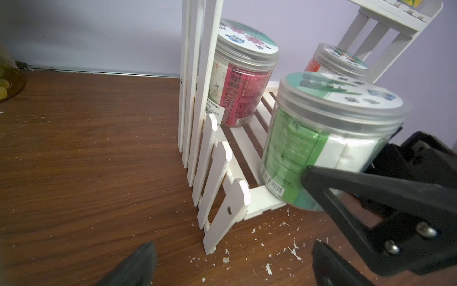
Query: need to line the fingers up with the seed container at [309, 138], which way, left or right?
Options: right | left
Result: right
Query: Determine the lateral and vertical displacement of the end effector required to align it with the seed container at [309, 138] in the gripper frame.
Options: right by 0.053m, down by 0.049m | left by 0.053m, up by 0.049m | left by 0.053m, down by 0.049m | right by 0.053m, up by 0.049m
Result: right by 0.053m, up by 0.049m
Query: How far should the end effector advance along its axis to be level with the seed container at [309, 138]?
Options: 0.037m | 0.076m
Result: 0.037m
